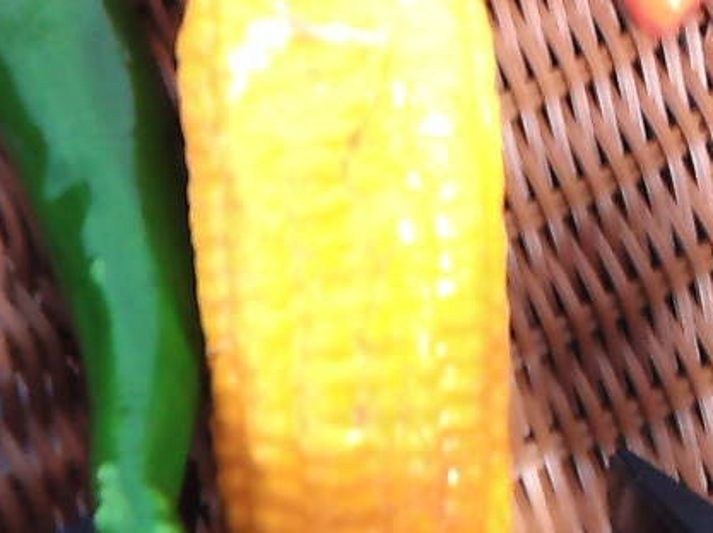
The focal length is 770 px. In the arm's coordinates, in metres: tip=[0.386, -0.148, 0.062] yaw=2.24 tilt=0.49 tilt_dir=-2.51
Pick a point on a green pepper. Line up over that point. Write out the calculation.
Green pepper: pixel (67, 204)
Where the gripper would land: (412, 474)
Offset right in the picture ≈ -0.051 m
Offset up in the picture ≈ 0.040 m
Picture right, in the arm's axes = (cos(yaw), sin(yaw)) = (cos(2.24), sin(2.24)) = (-0.620, 0.784)
Picture up, in the arm's axes = (-sin(yaw), cos(yaw)) = (-0.784, -0.620)
Move = offset right * picture right + offset up * picture up = -0.051 * (-0.620, 0.784) + 0.040 * (-0.784, -0.620) = (0.000, -0.065) m
Target = tip + move = (0.386, -0.148) + (0.000, -0.065) = (0.386, -0.213) m
Length of the move = sqrt(0.000^2 + (-0.065)^2) = 0.065 m
Lined up to begin with (within 0.02 m)? 0.065 >= 0.02, so no
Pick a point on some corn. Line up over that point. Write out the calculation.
Corn: pixel (349, 304)
Where the gripper would land: (412, 474)
Offset right in the picture ≈ -0.009 m
Offset up in the picture ≈ 0.024 m
Picture right, in the arm's axes = (cos(yaw), sin(yaw)) = (cos(2.24), sin(2.24)) = (-0.620, 0.784)
Picture up, in the arm's axes = (-sin(yaw), cos(yaw)) = (-0.784, -0.620)
Move = offset right * picture right + offset up * picture up = -0.009 * (-0.620, 0.784) + 0.024 * (-0.784, -0.620) = (-0.013, -0.022) m
Target = tip + move = (0.386, -0.148) + (-0.013, -0.022) = (0.373, -0.170) m
Length of the move = sqrt((-0.013)^2 + (-0.022)^2) = 0.026 m
Lined up to begin with (within 0.02 m)? 0.026 >= 0.02, so no
